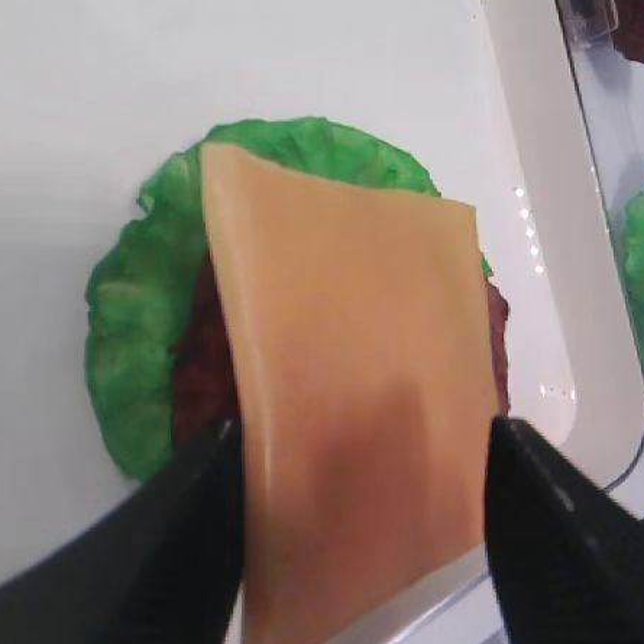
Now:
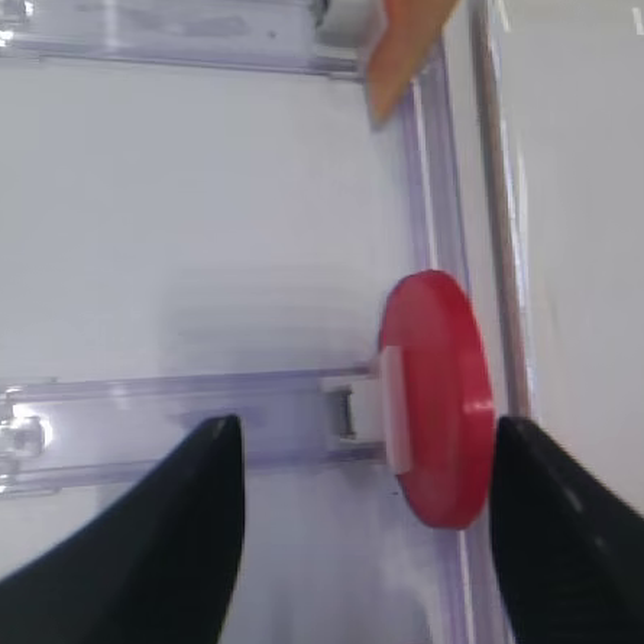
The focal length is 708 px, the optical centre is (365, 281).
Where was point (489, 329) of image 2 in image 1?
out of view
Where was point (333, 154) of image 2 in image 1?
out of view
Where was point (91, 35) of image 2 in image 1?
out of view
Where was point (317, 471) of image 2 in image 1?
out of view
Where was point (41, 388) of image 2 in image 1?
out of view
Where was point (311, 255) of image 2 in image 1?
out of view
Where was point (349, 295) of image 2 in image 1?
out of view
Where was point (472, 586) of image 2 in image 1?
out of view
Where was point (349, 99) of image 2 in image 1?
out of view
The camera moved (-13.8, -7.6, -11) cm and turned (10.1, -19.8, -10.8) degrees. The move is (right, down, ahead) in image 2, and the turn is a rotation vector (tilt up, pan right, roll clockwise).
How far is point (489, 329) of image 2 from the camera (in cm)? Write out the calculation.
In image 1: out of view, so can't triangulate
Depth by eye ≈ 28.1 cm
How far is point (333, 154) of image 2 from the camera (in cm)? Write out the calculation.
In image 1: out of view, so can't triangulate
Depth by eye ≈ 27.8 cm
